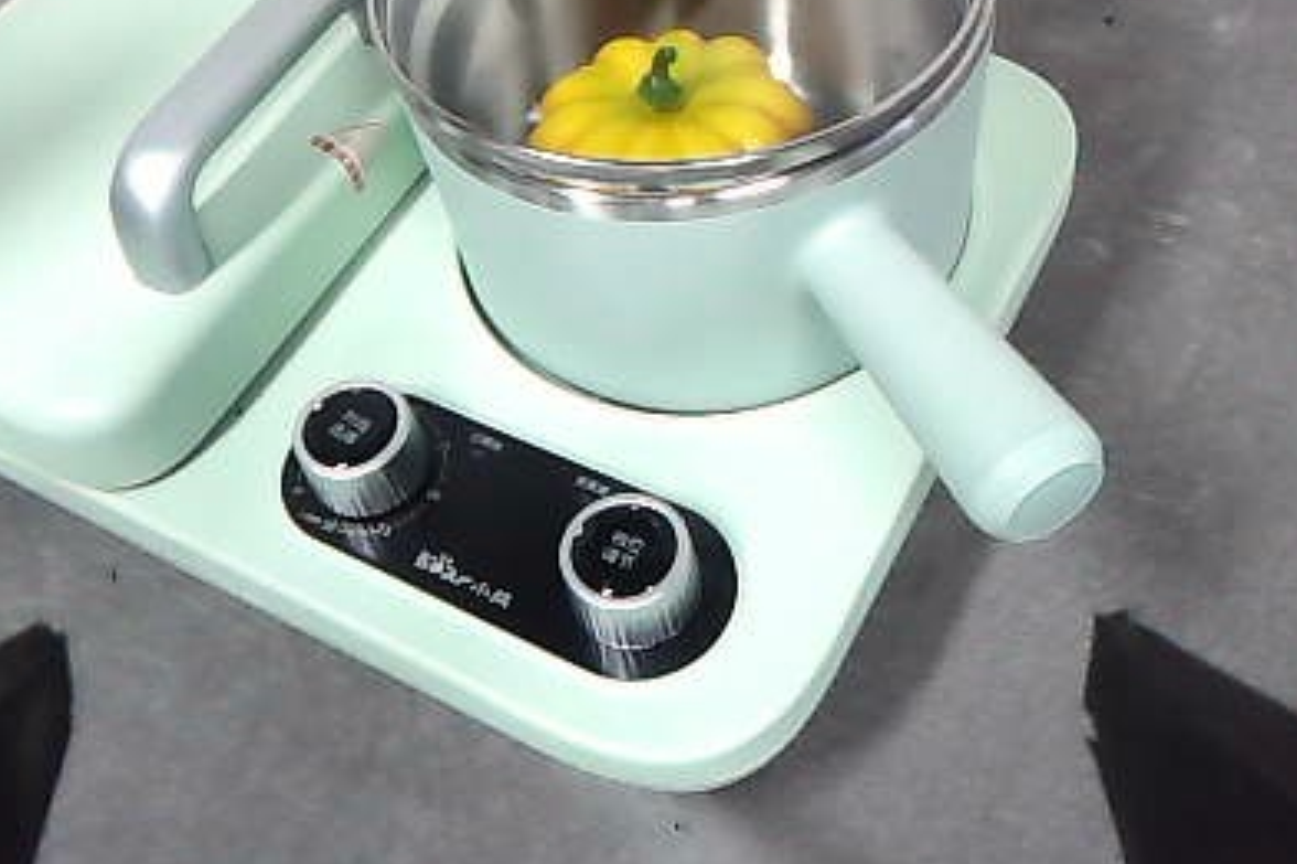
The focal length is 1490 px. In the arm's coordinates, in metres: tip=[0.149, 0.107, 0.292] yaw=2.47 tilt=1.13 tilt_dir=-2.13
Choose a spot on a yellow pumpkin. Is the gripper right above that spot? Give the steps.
Yellow pumpkin: pixel (670, 104)
Spot straight below the gripper: below the picture
Gap right in the picture ≈ -0.009 m
Gap up in the picture ≈ 0.247 m
Picture right, in the arm's axes = (cos(yaw), sin(yaw)) = (cos(2.47), sin(2.47)) = (-0.783, 0.622)
Picture up, in the arm's axes = (-sin(yaw), cos(yaw)) = (-0.622, -0.783)
Move = gap right × picture right + gap up × picture up = -0.009 × (-0.783, 0.622) + 0.247 × (-0.622, -0.783) = (-0.147, -0.199) m
Target = tip + move = (0.149, 0.107) + (-0.147, -0.199) = (0.002, -0.092) m
Length of the move = √((-0.147)² + (-0.199)²) = 0.247 m
Lined up (within 0.02 m)? 0.247 ≥ 0.02, so no
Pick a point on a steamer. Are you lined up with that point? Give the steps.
Steamer: pixel (646, 302)
Spot straight below the gripper: below the picture
Gap right in the picture ≈ -0.019 m
Gap up in the picture ≈ 0.189 m
Picture right, in the arm's axes = (cos(yaw), sin(yaw)) = (cos(2.47), sin(2.47)) = (-0.783, 0.622)
Picture up, in the arm's axes = (-sin(yaw), cos(yaw)) = (-0.622, -0.783)
Move = gap right × picture right + gap up × picture up = -0.019 × (-0.783, 0.622) + 0.189 × (-0.622, -0.783) = (-0.103, -0.160) m
Target = tip + move = (0.149, 0.107) + (-0.103, -0.160) = (0.046, -0.053) m
Length of the move = √((-0.103)² + (-0.160)²) = 0.190 m
Lined up (within 0.02 m)? 0.190 ≥ 0.02, so no
